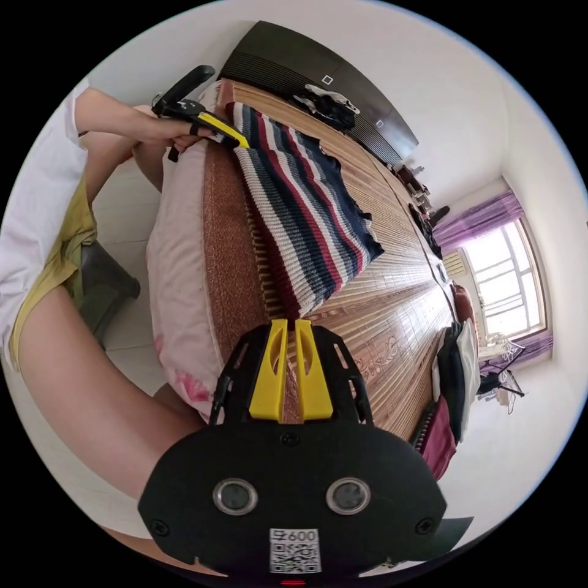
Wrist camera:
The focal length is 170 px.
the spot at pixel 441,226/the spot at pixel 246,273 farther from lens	the spot at pixel 441,226
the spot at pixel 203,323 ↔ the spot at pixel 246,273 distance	107 millimetres
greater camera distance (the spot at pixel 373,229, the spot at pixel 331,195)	the spot at pixel 373,229
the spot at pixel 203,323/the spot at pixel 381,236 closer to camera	the spot at pixel 203,323
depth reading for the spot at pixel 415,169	2100 millimetres
